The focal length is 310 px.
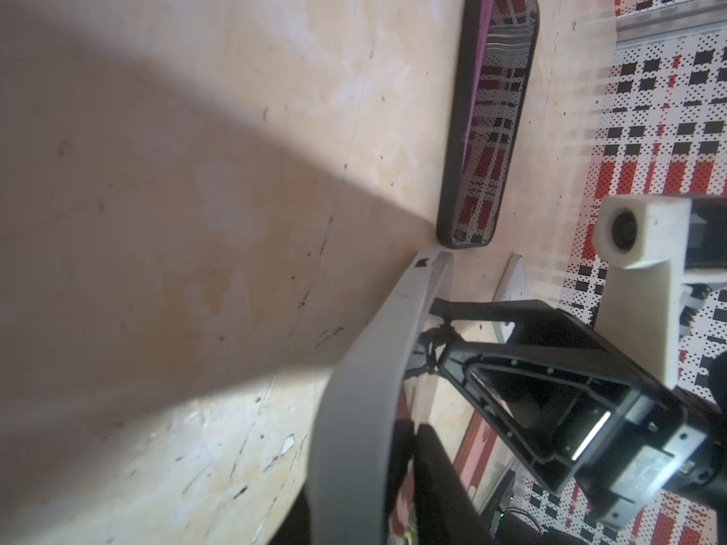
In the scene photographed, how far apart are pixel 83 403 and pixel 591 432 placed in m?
0.179

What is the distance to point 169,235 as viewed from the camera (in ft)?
0.272

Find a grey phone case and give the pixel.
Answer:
[364,377]

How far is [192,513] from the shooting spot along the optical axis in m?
0.105

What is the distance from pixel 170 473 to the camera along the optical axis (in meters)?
0.097

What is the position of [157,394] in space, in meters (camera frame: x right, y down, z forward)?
(-0.057, 0.032, 0.090)

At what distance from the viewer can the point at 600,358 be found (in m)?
0.135

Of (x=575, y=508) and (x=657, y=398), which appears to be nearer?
(x=657, y=398)

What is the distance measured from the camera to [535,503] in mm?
666

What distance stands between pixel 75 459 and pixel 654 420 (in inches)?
7.91

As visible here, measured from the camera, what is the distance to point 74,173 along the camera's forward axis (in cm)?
6.8

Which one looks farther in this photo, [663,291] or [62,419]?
[663,291]

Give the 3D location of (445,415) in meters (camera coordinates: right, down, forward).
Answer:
(0.070, 0.112, 0.254)

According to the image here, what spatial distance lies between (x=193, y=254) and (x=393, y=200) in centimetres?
8.9

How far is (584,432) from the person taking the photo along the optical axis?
0.132 m

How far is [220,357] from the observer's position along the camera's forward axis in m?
0.101

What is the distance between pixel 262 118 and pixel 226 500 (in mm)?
122

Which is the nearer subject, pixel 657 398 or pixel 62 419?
pixel 62 419
